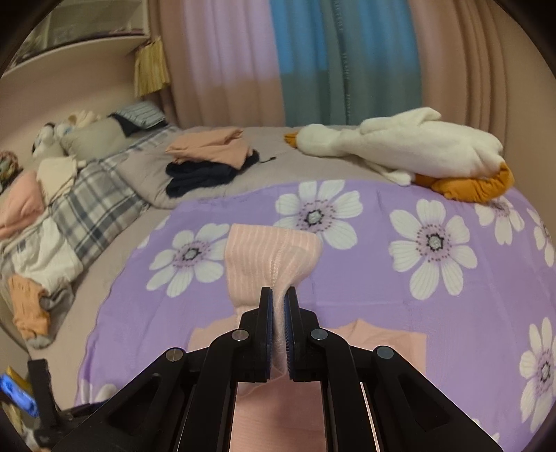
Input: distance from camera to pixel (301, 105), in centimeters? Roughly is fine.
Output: 106 centimeters
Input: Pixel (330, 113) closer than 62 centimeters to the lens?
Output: no
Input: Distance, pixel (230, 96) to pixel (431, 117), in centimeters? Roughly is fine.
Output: 118 centimeters
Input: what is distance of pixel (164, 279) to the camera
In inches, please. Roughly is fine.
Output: 18 inches
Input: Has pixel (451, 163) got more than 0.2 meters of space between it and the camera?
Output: yes
